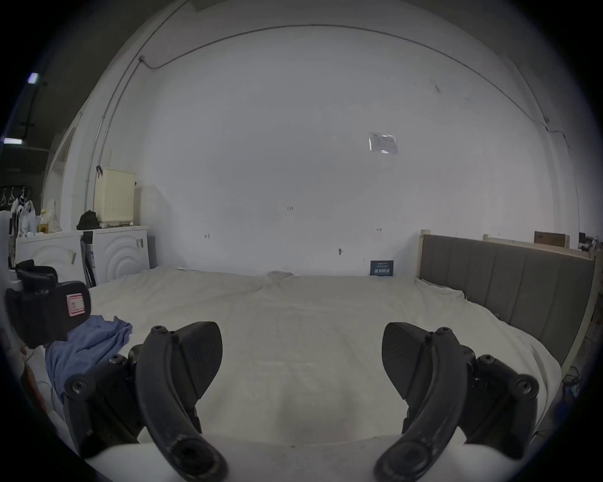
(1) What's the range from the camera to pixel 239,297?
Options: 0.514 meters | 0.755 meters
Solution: 0.755 meters
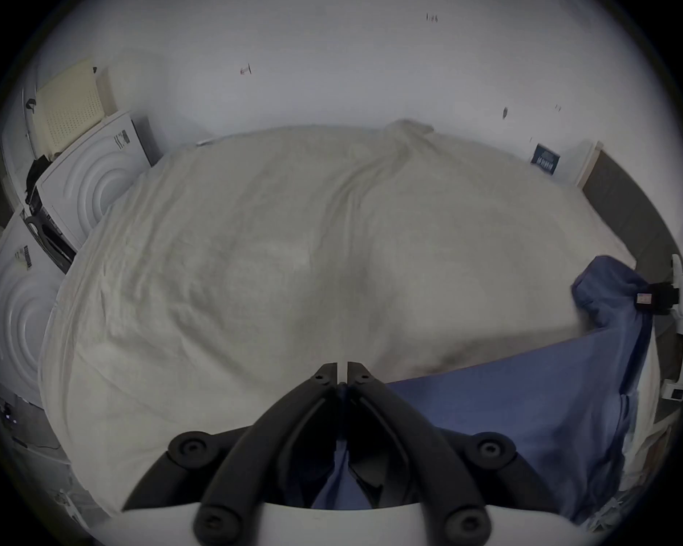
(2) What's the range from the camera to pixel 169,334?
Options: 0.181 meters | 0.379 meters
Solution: 0.181 meters
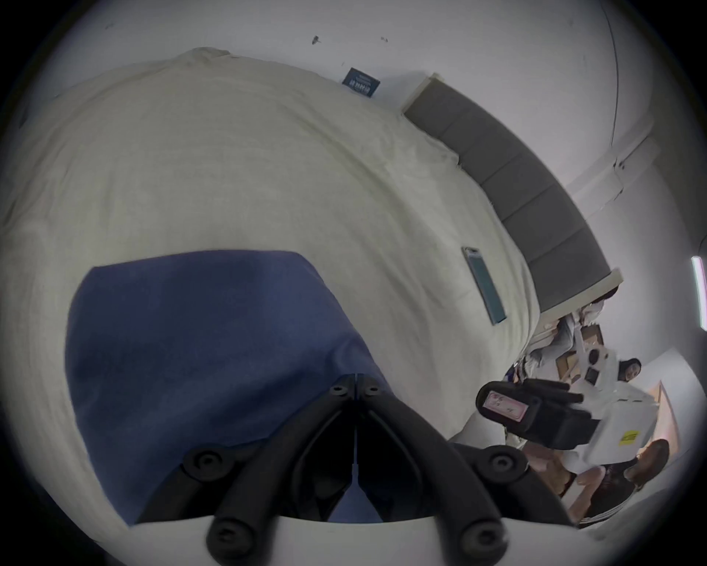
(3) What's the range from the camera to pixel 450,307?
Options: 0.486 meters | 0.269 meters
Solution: 0.269 meters
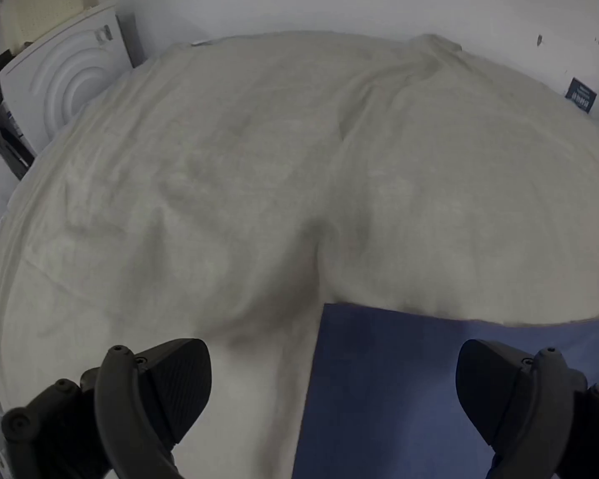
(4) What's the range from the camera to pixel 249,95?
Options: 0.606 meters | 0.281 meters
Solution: 0.281 meters
